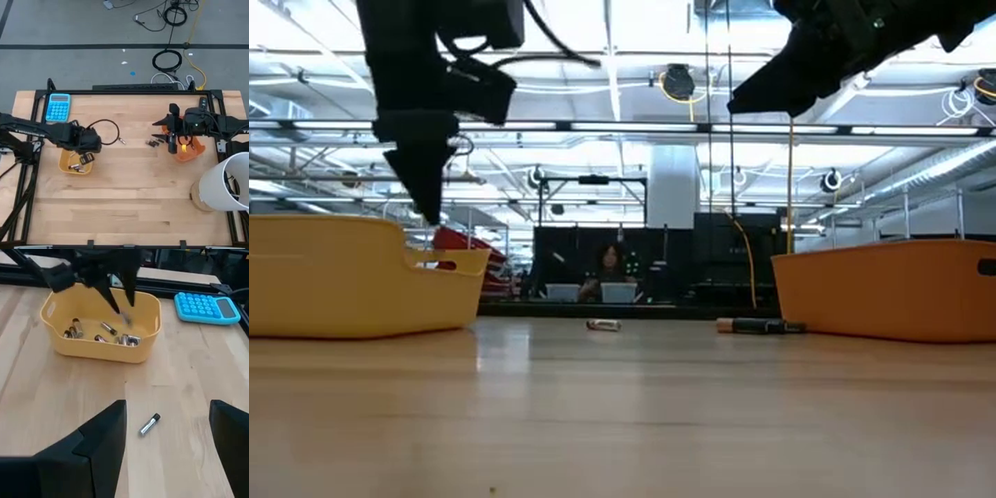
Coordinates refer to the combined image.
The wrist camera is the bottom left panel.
How far should the hand move laterally to line up with the yellow tray at <100, 344>? No need to be exact.
Answer: Left: 9 centimetres.
The yellow tray at <100, 344>: still ahead of the fingertips after they advance 10 centimetres in the direction they face? Reply YES or NO.
Answer: YES.
